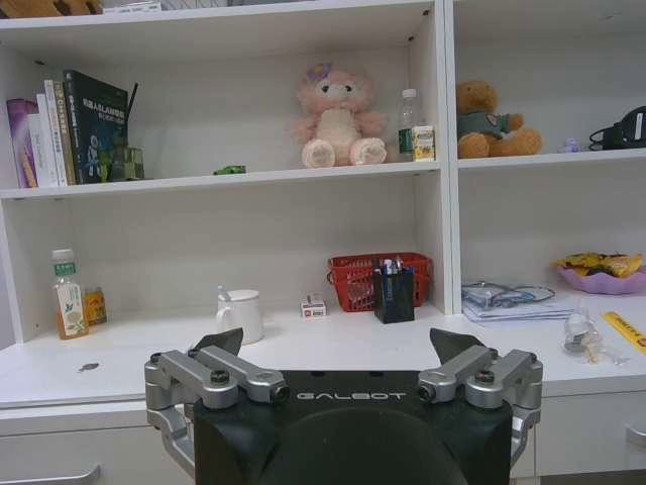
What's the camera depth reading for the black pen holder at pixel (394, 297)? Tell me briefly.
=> Its depth is about 85.9 cm.
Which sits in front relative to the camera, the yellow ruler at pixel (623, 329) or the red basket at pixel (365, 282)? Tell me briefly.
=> Pretty sure it's the yellow ruler.
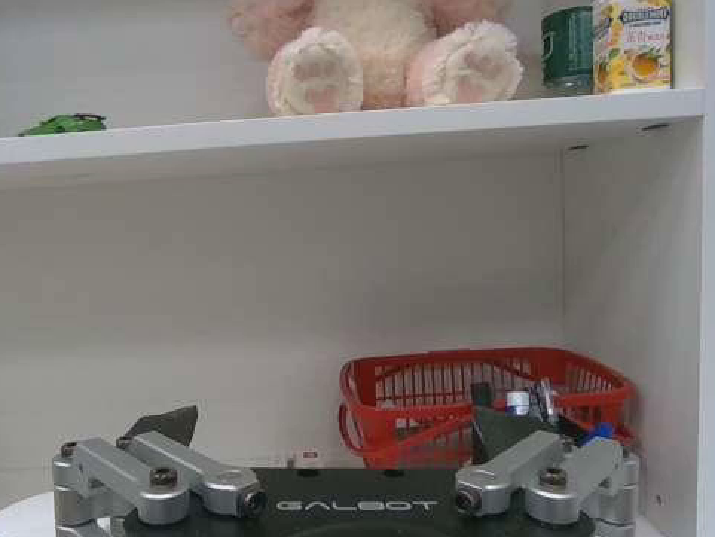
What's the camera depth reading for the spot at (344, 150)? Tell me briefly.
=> Its depth is about 48.6 cm.
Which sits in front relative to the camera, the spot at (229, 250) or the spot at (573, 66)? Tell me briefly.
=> Pretty sure it's the spot at (573, 66).
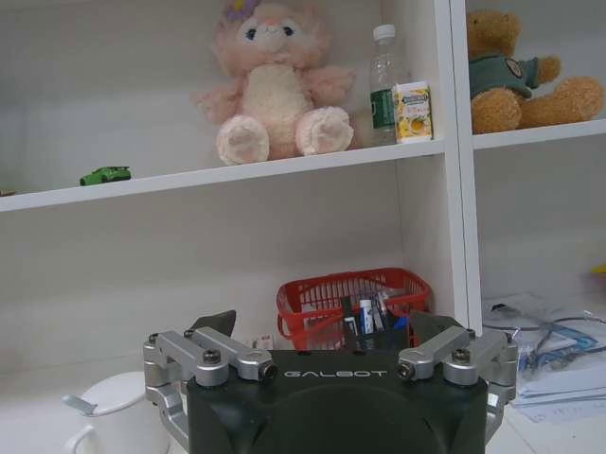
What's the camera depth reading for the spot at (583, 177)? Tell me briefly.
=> Its depth is about 73.1 cm.
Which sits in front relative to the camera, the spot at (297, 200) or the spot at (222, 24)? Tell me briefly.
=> Pretty sure it's the spot at (222, 24).
